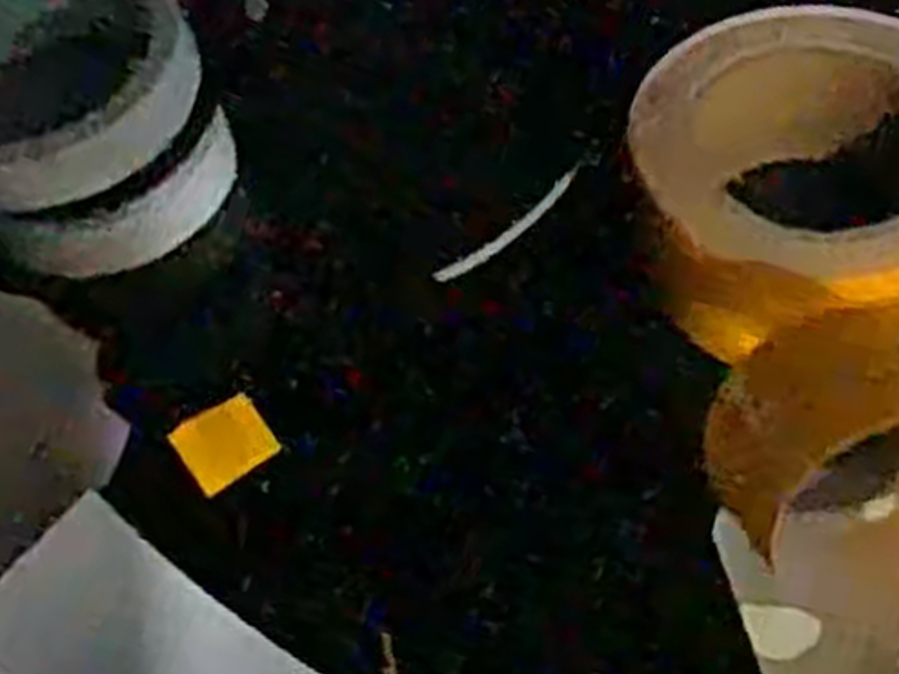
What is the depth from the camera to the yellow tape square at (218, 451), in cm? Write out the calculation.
Opposite edges: (185, 469), (263, 418)
True size across the line of sight ≈ 2.8 cm
Size in the image = √((263 - 185)² + (469 - 418)²) = 93 px
Focal length ≈ 1440 px
Depth = focal length × true size / size in the image = 1440 × 2.8 / 93 = 43.4 cm
